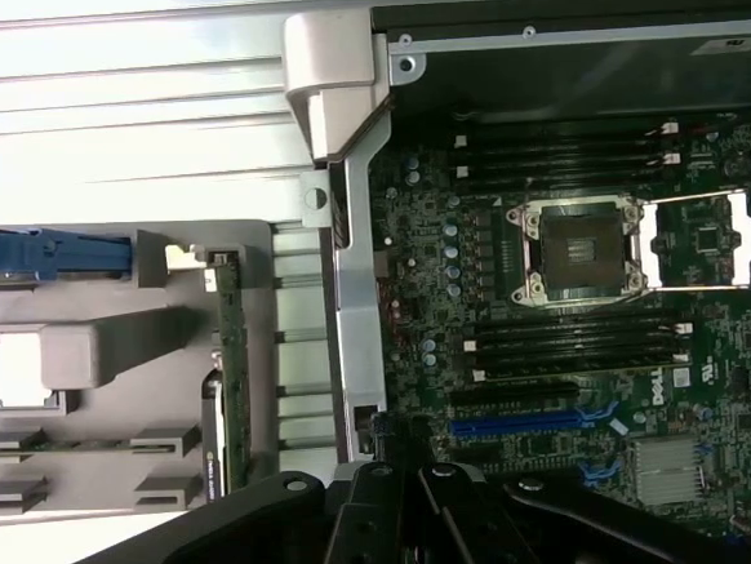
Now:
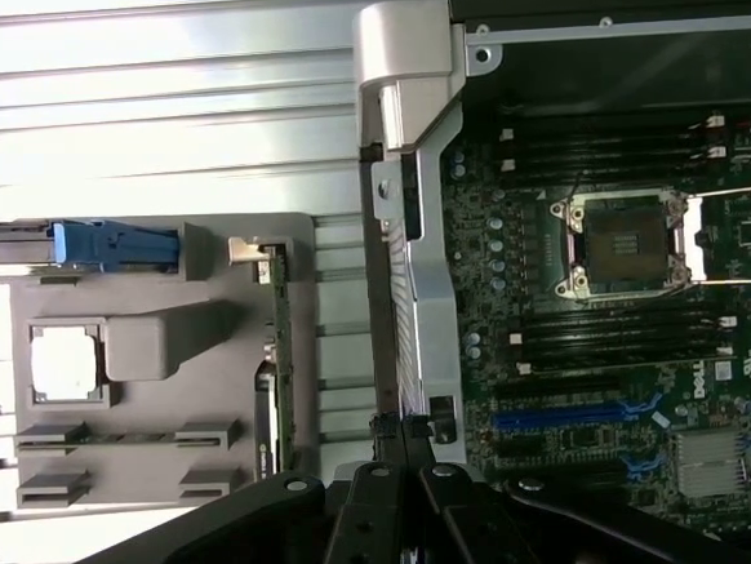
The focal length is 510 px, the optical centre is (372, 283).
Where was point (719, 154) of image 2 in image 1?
[673, 160]
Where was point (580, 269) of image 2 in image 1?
[536, 275]
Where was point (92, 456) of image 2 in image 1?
[46, 463]
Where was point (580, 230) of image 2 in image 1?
[536, 236]
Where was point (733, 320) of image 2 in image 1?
[689, 327]
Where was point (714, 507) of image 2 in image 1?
[673, 515]
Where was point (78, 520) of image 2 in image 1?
[39, 527]
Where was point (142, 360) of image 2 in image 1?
[77, 367]
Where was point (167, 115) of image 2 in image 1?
[125, 122]
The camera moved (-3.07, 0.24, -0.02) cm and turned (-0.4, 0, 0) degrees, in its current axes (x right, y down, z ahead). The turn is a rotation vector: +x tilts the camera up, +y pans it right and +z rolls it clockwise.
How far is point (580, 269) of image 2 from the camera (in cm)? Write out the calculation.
In image 1: (536, 275)
Lens distortion: small
Without the rotation = (536, 275) rotated by (0.4, 0, 0) degrees = (536, 271)
Shift in x = 536 - 580 = -44 px
Pixels from centre = 536 - 372 = 164 px
Depth = (focal length × move right - pixels from centre × move ahead) / shift = (510 × (-3.07) - 164 × (-0.02)) / (-44) = (-1565.7 - (-3.28)) / (-44) = -1562.42 / (-44) = 35.5 cm
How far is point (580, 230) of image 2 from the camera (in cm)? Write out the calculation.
In image 1: (536, 236)
Lens distortion: small
Without the rotation = (536, 236) rotated by (0.4, 0, 0) degrees = (536, 232)
Shift in x = 536 - 580 = -44 px
Pixels from centre = 536 - 372 = 164 px
Depth = (focal length × move right - pixels from centre × move ahead) / shift = (510 × (-3.07) - 164 × (-0.02)) / (-44) = (-1565.7 - (-3.28)) / (-44) = -1562.42 / (-44) = 35.5 cm
